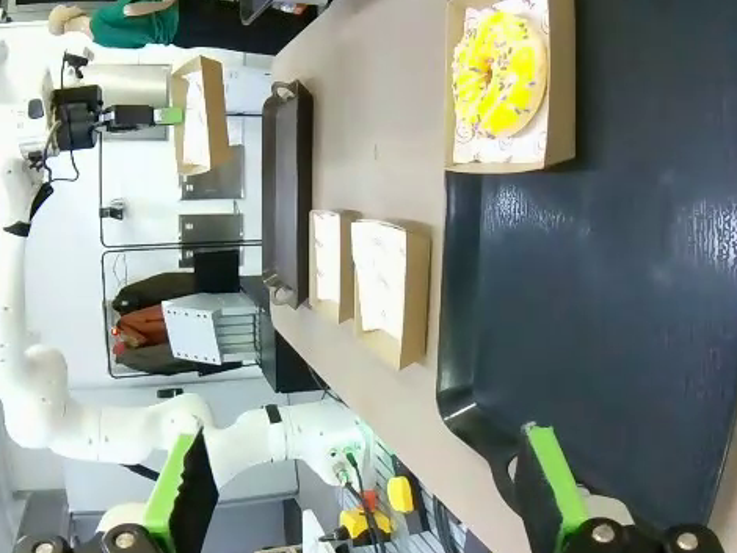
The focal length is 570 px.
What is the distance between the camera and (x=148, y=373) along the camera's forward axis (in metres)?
4.081

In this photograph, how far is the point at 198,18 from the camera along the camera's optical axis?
256.0cm

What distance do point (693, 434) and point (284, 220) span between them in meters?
0.881

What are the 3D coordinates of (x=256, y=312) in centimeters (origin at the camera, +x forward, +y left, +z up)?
(217.2, 43.3, -13.9)

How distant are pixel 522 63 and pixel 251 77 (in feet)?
13.322

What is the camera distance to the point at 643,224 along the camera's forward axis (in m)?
0.308

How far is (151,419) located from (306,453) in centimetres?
31.4

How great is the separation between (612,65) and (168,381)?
441.2 centimetres

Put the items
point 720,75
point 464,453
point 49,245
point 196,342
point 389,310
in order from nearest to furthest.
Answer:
point 720,75 → point 464,453 → point 389,310 → point 196,342 → point 49,245

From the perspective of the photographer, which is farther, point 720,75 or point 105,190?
point 105,190

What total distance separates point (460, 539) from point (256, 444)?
45.0cm

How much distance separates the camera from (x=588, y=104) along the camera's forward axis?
34.1cm

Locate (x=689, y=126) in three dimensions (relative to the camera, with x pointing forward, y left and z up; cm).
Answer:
(26.9, -17.5, 8.2)

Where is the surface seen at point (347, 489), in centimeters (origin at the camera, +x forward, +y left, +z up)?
(109.3, 4.1, -42.9)

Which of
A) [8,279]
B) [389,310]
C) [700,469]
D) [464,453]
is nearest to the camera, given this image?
[700,469]

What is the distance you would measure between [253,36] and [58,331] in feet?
8.793

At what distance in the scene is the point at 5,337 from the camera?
77.0 cm

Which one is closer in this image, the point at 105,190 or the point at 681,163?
the point at 681,163

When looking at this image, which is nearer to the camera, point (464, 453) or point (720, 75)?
point (720, 75)

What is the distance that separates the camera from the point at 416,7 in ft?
1.817

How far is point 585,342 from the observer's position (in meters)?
0.358

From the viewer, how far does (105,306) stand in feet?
13.100

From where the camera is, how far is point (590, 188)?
34.7 centimetres
